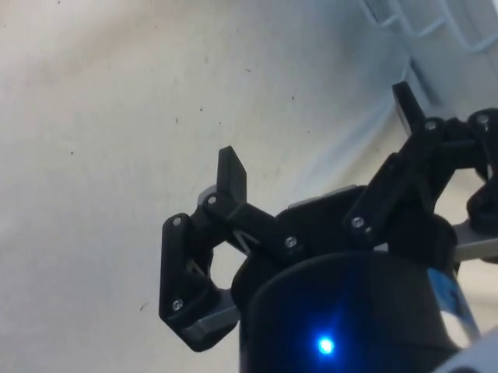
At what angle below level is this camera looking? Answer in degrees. 65
